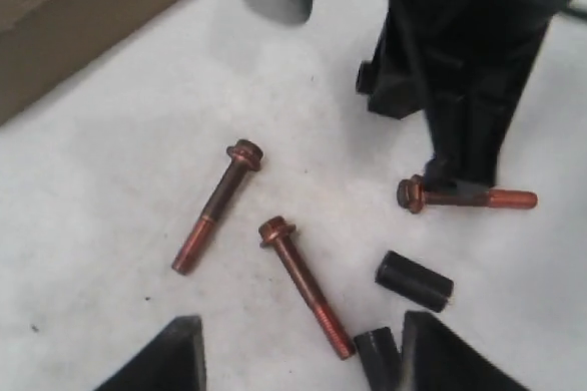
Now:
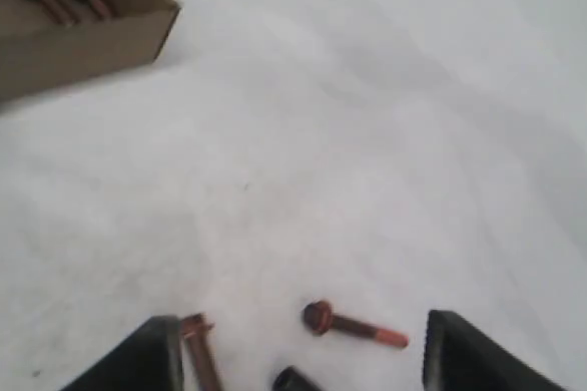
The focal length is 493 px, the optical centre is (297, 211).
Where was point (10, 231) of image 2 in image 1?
[87, 236]
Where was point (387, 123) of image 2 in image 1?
hidden
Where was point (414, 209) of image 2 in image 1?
hidden
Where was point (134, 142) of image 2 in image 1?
[174, 137]
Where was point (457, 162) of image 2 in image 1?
hidden
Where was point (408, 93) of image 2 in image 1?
hidden
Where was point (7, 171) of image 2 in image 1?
[76, 189]
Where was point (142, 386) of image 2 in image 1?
on the gripper
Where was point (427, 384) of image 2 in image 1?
on the gripper
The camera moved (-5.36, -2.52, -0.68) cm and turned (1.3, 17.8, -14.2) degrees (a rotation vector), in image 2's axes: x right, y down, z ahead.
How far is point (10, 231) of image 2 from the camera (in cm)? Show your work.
Match in image 1: (87, 236)
Lens distortion: small
Corrected for the turn = (87, 236) rotated by (-1.3, -17.8, 14.2) degrees = (-129, 168)
Shift in x = -129 − 10 = -139 px
Pixels from centre = -129 − 297 = -426 px
Depth = (focal length × move right − pixels from centre × move ahead) ÷ shift = (493 × (-5.36) − (-426) × (-0.68)) ÷ (-139) = (-2642.48 − 289.68) ÷ (-139) = -2932.16 ÷ (-139) = 21.1 cm
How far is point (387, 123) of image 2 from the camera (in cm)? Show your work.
Match in image 1: hidden, so can't triangulate
Depth ≈ 32.5 cm
